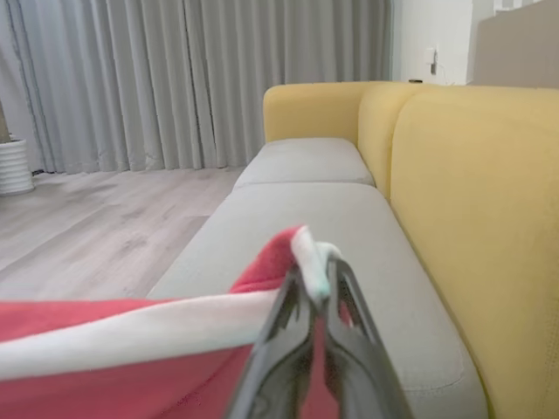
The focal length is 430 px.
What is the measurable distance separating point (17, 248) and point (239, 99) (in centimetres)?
204.5

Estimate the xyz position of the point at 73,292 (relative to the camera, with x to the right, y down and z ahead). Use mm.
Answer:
(-751, 308, 1619)

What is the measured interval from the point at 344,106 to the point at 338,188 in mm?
1343

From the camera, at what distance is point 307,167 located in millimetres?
1792

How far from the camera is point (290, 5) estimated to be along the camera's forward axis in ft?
11.059

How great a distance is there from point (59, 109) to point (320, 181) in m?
2.945

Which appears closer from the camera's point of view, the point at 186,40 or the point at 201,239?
the point at 201,239

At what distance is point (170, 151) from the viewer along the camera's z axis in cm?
374.4

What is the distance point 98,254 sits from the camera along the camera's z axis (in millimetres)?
1979

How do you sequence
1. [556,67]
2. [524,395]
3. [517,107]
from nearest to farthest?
[524,395]
[517,107]
[556,67]

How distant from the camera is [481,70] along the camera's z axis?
1503 millimetres

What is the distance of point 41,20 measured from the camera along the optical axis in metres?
3.514

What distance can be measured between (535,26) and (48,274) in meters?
1.900

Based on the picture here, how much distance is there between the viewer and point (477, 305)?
62.9 centimetres

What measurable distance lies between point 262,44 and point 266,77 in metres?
0.244

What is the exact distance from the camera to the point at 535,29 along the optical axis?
3.623 feet

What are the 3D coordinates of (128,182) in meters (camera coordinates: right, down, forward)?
(-1.122, -0.199, 3.352)

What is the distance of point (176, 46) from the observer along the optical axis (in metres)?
3.505

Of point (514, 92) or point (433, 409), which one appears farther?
point (514, 92)

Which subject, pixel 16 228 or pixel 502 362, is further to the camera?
pixel 16 228

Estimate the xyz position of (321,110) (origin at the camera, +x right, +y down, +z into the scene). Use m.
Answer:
(0.264, -0.606, 2.692)

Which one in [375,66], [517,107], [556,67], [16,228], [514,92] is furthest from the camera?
[375,66]

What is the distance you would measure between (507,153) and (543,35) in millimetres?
687
